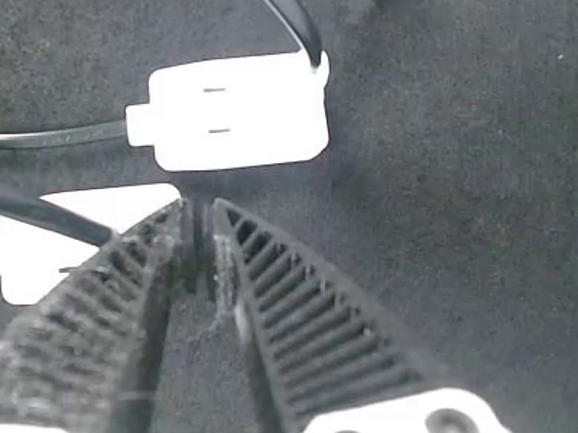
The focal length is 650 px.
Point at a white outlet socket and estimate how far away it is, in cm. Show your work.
Pixel: (230, 117)
Opposite edges: (126, 123), (324, 105)
Apparent span = √((324 - 126)² + (123 - 105)²) = 199 px
True span ≈ 5.6 cm
Distance = focal length × true span / apparent span = 650 × 5.6 / 199 = 18.3 cm
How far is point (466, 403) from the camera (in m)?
0.080
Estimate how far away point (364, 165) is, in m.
0.197
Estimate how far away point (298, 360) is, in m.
0.090
